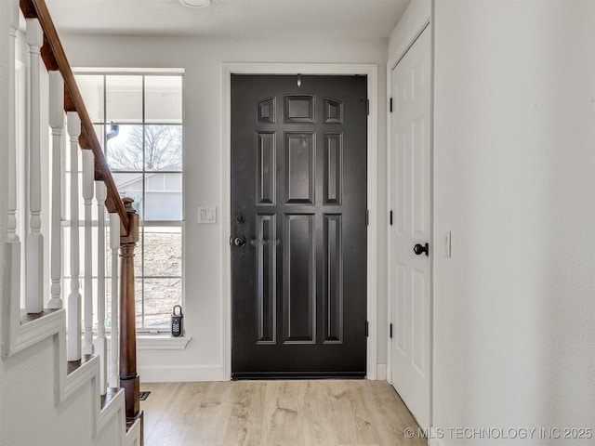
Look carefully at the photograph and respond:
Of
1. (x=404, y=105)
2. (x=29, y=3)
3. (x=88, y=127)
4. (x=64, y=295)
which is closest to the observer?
(x=29, y=3)

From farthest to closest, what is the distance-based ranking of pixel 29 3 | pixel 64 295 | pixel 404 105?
pixel 64 295, pixel 404 105, pixel 29 3

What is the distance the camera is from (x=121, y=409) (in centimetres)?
152

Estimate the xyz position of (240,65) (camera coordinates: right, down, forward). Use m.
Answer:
(-0.39, -1.08, 2.71)

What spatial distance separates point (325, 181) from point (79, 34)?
76.3 inches

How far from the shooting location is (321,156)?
274cm

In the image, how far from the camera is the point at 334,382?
2.69 m

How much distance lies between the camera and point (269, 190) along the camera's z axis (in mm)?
2744

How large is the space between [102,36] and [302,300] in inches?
89.0

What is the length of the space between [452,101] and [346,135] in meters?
1.14

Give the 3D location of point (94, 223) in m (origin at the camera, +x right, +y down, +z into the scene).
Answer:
(-1.40, 0.00, 2.73)

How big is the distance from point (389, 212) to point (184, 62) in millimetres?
1735

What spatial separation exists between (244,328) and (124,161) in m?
1.44

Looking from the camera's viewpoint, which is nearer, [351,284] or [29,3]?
[29,3]

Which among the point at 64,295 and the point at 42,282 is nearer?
the point at 42,282

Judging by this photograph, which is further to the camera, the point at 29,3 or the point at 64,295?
the point at 64,295

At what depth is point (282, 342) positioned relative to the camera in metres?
2.75

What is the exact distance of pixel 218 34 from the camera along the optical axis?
2.65 meters

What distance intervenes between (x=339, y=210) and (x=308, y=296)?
640mm

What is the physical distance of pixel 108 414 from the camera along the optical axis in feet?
4.60

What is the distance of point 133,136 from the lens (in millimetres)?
2770

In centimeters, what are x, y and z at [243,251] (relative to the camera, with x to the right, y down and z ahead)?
(-38, 20, 275)

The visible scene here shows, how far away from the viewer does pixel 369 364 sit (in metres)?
2.74
